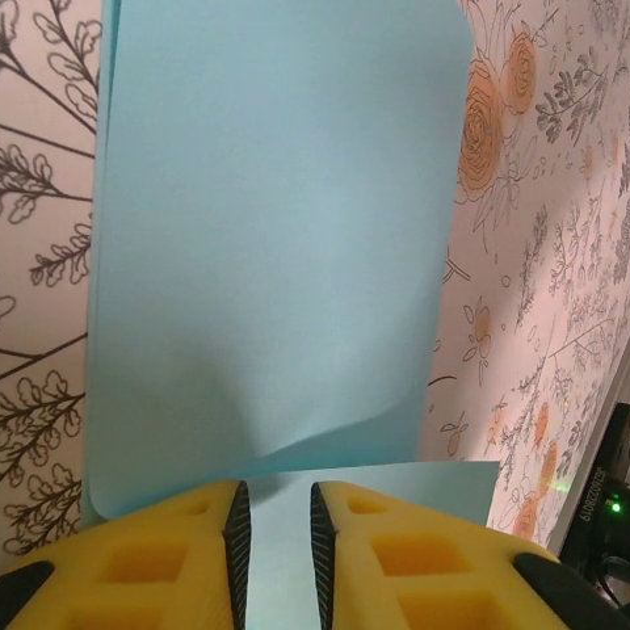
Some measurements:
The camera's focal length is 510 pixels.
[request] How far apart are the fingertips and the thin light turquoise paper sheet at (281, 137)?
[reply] 0.067 metres.
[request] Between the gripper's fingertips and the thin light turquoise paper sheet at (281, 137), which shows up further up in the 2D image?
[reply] The thin light turquoise paper sheet at (281, 137).
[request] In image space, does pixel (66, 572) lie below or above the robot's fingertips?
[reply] Below.
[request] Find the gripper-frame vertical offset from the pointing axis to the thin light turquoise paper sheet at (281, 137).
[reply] Up by 0.060 metres.
